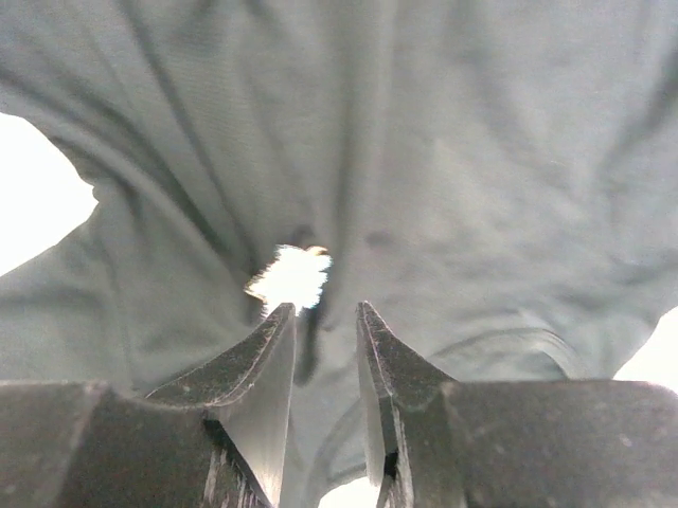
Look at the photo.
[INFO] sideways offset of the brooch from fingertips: 1.8cm left
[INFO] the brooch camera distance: 18.9cm
